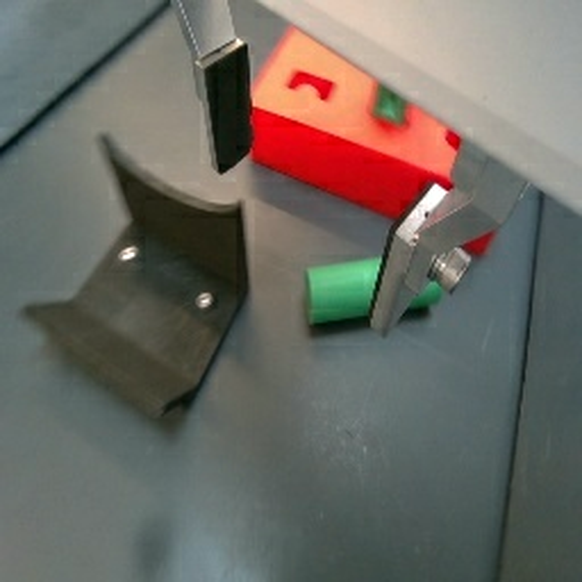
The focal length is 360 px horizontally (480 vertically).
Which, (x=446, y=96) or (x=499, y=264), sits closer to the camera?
(x=446, y=96)

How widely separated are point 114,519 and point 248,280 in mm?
152

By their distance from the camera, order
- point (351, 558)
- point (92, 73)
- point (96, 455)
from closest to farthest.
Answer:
point (351, 558)
point (96, 455)
point (92, 73)

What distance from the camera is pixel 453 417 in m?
0.248

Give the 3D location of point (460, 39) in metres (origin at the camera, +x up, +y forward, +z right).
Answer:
(0.033, 0.062, 0.031)

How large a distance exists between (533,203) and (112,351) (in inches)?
14.96

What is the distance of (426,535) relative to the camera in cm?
21.6

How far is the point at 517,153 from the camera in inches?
2.48

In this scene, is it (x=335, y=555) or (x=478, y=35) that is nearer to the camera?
(x=478, y=35)

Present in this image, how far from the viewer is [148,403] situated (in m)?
0.213

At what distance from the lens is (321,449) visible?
0.780ft

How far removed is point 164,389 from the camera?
226 mm

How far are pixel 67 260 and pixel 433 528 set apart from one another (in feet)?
1.047

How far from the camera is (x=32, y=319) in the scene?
23.7 cm

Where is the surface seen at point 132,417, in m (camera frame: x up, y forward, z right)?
(-0.066, 0.245, -0.105)

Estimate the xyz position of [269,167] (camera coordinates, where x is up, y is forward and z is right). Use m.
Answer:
(0.093, 0.354, -0.015)

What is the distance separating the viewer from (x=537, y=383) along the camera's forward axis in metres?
0.244

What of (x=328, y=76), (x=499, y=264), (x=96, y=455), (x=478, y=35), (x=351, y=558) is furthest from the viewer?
(x=328, y=76)

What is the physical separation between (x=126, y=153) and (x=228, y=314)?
190 mm

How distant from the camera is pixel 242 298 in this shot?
0.284m

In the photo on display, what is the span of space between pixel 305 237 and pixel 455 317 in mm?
133

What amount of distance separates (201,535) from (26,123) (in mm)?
364

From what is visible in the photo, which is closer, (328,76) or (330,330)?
(330,330)
